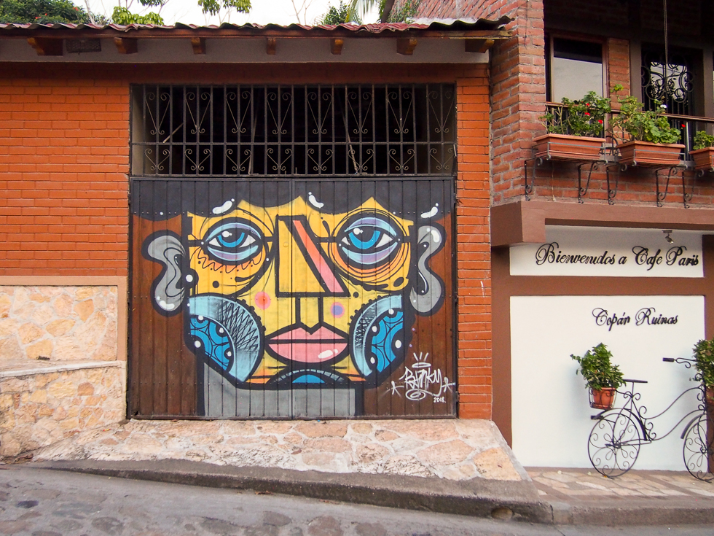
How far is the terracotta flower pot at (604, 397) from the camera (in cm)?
521.5
